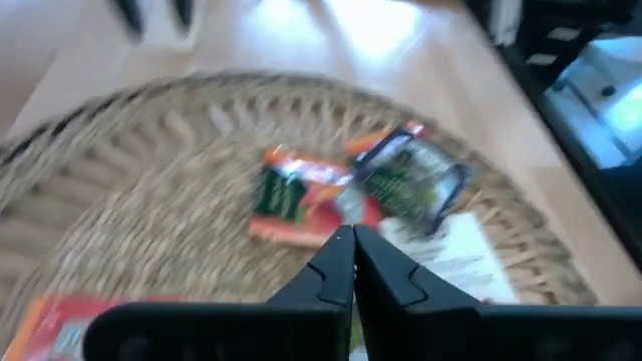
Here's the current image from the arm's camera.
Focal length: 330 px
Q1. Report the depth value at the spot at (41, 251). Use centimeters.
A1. 15.8 centimeters

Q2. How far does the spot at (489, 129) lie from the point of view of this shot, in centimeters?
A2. 28.5 centimeters

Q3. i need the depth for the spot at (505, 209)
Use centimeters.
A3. 22.4 centimeters

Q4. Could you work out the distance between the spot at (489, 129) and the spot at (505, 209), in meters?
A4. 0.091 meters

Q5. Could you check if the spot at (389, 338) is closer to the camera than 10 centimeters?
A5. yes

